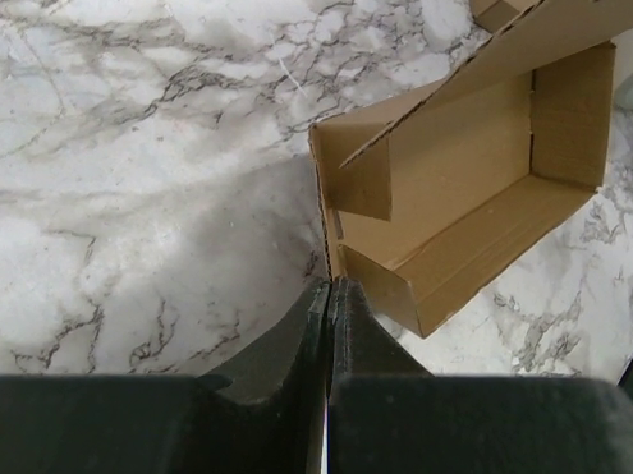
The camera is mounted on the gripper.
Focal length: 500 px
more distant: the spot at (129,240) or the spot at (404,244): the spot at (404,244)
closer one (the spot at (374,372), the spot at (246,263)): the spot at (374,372)
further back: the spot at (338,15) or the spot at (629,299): the spot at (629,299)
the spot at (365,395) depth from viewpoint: 0.033 meters
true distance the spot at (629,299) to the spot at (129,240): 0.445 meters
